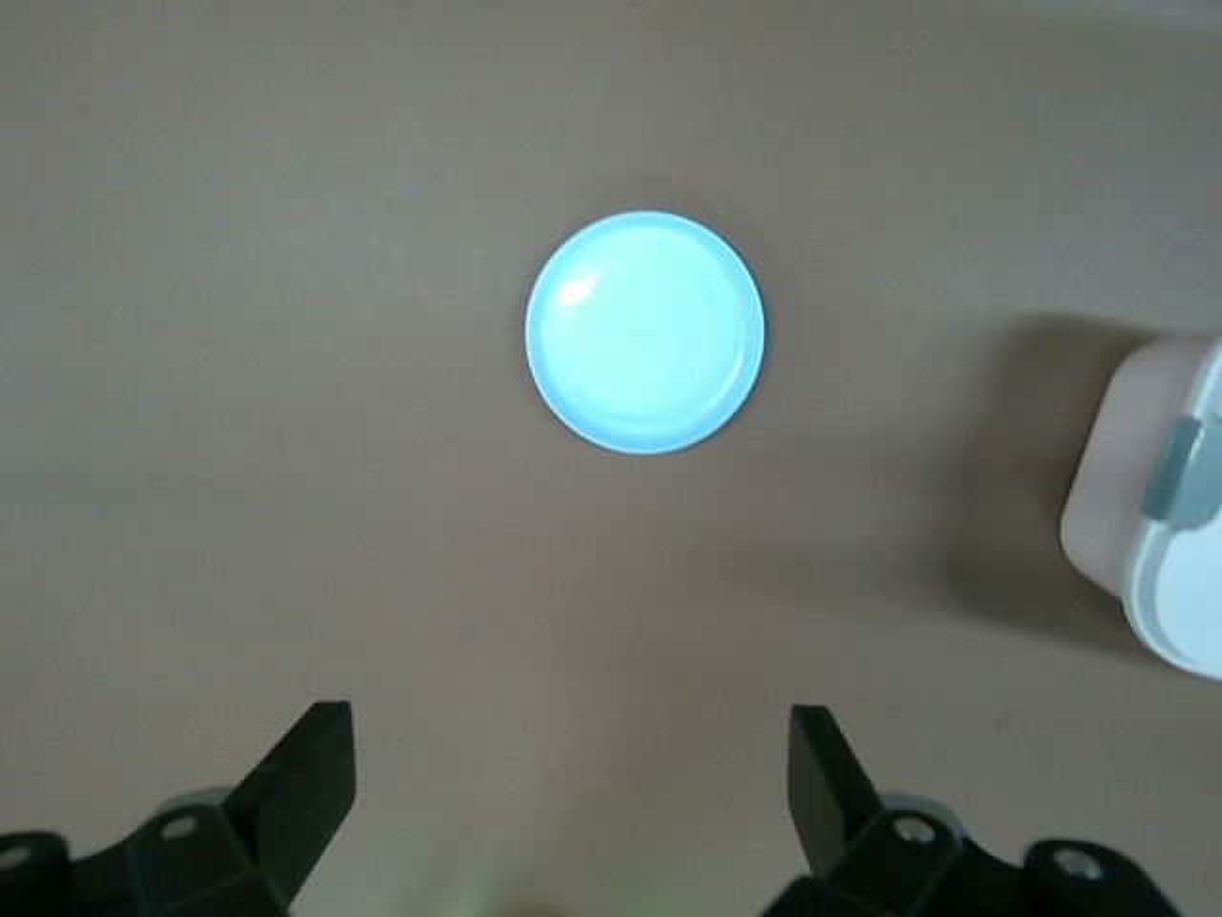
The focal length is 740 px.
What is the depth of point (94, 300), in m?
0.61
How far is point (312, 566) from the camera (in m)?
0.64
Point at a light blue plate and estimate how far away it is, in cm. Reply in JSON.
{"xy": [642, 314], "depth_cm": 58.4}
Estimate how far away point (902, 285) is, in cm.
57.7
